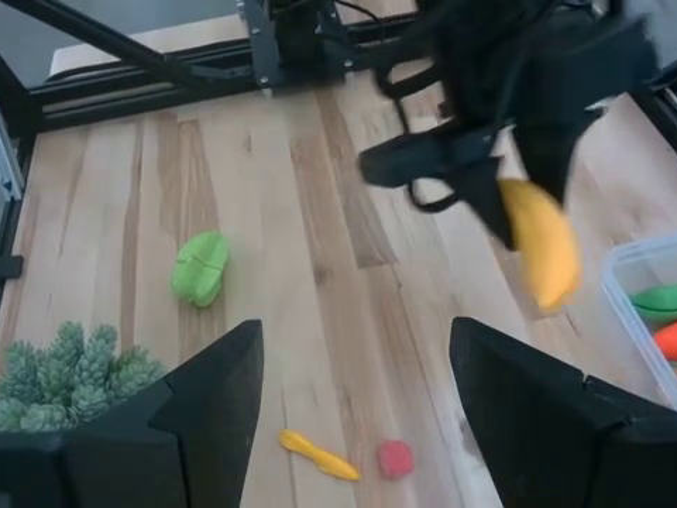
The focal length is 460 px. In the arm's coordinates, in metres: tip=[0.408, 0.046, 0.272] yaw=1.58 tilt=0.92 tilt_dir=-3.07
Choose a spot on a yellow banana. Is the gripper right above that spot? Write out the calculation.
Yellow banana: at (330, 463)
Spot straight below the gripper: (359, 476)
Offset right in the image ≈ -0.022 m
Offset up in the image ≈ 0.009 m
Image right, in the arm's axes = (cos(yaw), sin(yaw)) = (cos(1.58), sin(1.58)) = (-0.009, 1.000)
Image up, in the arm's axes = (-sin(yaw), cos(yaw)) = (-1.000, -0.009)
Move = offset right * image right + offset up * image up = -0.022 * (-0.009, 1.000) + 0.009 * (-1.000, -0.009) = (-0.009, -0.022) m
Target = tip + move = (0.408, 0.046) + (-0.009, -0.022) = (0.399, 0.024) m
Length of the move = sqrt((-0.009)^2 + (-0.022)^2) = 0.024 m
Lined up (within 0.02 m)? 0.024 >= 0.02, so no
